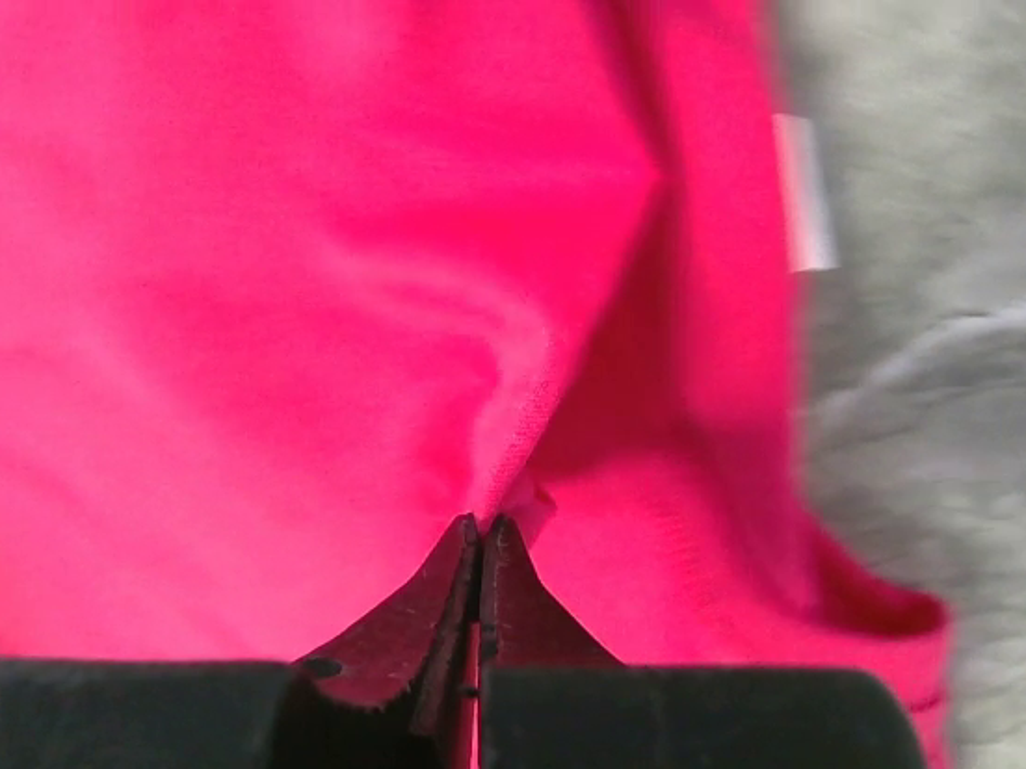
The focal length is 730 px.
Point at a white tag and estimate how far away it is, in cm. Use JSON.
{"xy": [807, 214], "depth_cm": 13.1}
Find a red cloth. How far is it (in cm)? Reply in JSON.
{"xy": [283, 283], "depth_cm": 18.7}
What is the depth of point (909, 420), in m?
0.14
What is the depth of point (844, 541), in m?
0.16
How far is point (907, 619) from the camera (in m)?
0.15
